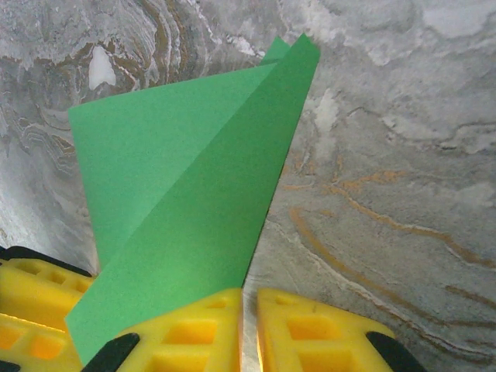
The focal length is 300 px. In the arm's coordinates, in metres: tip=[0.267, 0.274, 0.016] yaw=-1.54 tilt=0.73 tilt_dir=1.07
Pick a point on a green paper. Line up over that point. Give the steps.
Green paper: at (187, 247)
Spot straight below the gripper: (256, 298)
Offset right in the picture: about -0.017 m
Offset up in the picture: about 0.017 m
Picture right, in the arm's axes = (cos(yaw), sin(yaw)) = (cos(-1.54), sin(-1.54)) = (0.031, -1.000)
Picture up, in the arm's axes = (-sin(yaw), cos(yaw)) = (1.000, 0.031)
Move = offset right * picture right + offset up * picture up = -0.017 * (0.031, -1.000) + 0.017 * (1.000, 0.031) = (0.016, 0.018) m
New position = tip + move = (0.267, 0.274) + (0.016, 0.018) = (0.283, 0.292) m
Length of the move = sqrt(0.016^2 + 0.018^2) = 0.024 m
Lined up to begin with (within 0.02 m)? 0.024 >= 0.02, so no
